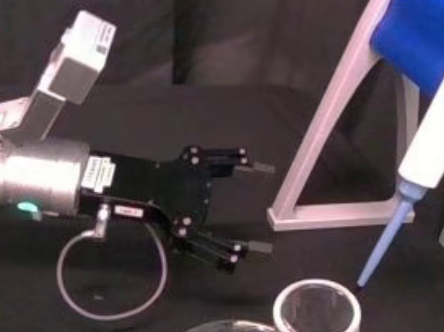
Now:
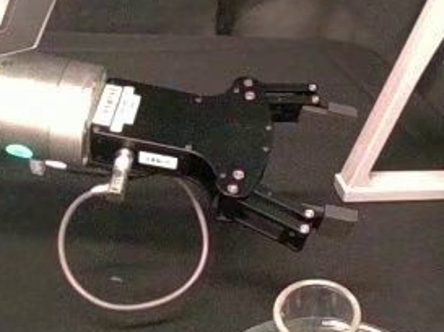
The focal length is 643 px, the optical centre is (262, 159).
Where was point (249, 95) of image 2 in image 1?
[194, 159]
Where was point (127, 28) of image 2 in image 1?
hidden
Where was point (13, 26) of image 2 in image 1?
[27, 127]
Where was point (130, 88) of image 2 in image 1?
[107, 158]
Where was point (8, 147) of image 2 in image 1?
[20, 204]
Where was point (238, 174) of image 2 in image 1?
[186, 221]
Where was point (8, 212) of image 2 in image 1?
[10, 247]
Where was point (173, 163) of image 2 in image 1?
[139, 213]
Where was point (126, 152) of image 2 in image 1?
[105, 206]
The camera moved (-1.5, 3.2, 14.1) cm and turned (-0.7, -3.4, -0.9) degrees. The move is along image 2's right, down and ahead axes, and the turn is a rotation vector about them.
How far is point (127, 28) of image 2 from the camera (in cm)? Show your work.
Match in image 1: hidden, so can't triangulate
Estimated depth ≈ 77.1 cm
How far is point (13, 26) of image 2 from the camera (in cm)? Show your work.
Match in image 1: (27, 127)
Lens distortion: small
Without the rotation = (27, 127) rotated by (0.7, 3.4, 0.9) degrees = (70, 116)
Disparity in y = 116 − 26 = 90 px
Pixels from centre = 116 − 159 = -43 px
Depth = (focal length × move down − pixels from centre × move ahead) ÷ disparity = (643 × 3.2 − (-43) × 14.1) ÷ 90 = (2057.6 − (-606.3)) ÷ 90 = 2663.9 ÷ 90 = 29.6 cm
